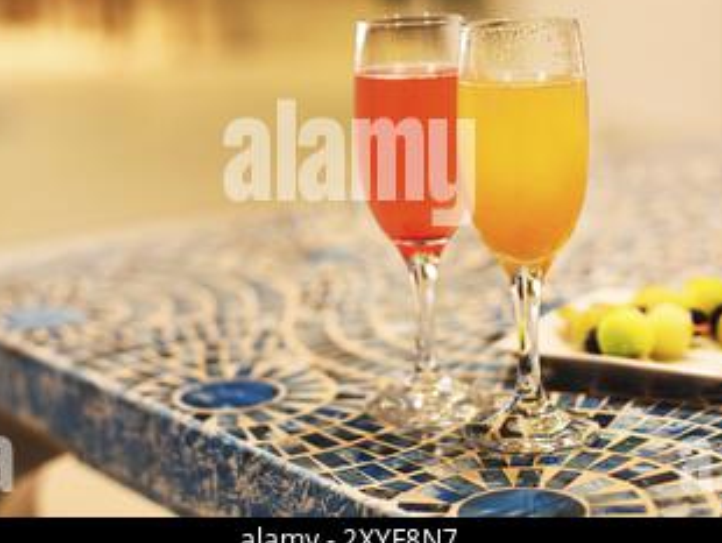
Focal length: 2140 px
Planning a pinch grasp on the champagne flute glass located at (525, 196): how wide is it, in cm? I'd estimate 5.2 cm.
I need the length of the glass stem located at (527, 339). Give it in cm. close to 6.7 cm
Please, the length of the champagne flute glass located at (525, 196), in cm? around 18.8 cm
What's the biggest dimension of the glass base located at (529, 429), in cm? Around 6.0 cm long.
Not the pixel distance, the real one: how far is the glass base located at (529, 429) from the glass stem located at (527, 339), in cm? approx 4.1 cm
